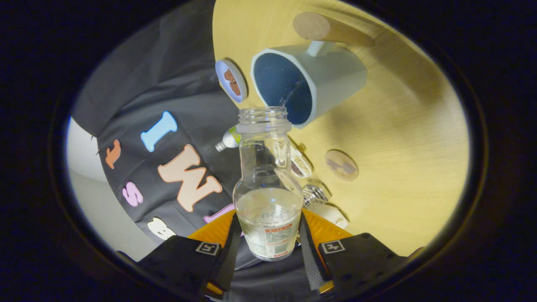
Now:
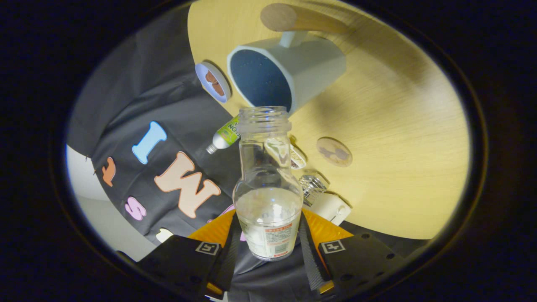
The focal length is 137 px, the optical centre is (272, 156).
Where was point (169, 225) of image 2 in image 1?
[163, 215]
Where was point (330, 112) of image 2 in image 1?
[344, 125]
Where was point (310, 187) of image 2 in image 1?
[312, 196]
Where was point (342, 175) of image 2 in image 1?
[346, 188]
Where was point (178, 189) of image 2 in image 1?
[180, 181]
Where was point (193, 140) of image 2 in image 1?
[202, 135]
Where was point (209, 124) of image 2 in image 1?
[221, 121]
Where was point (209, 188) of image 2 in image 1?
[211, 185]
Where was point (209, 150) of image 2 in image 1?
[217, 147]
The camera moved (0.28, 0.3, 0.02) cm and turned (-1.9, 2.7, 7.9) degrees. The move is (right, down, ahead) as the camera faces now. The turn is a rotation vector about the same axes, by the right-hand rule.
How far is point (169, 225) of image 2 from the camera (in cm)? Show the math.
Same point in image 1: (163, 215)
Lens distortion: too large to triangulate
Estimated depth: about 62.7 cm
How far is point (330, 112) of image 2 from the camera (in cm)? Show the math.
Same point in image 1: (344, 125)
Lens distortion: too large to triangulate
Estimated depth: about 20.6 cm
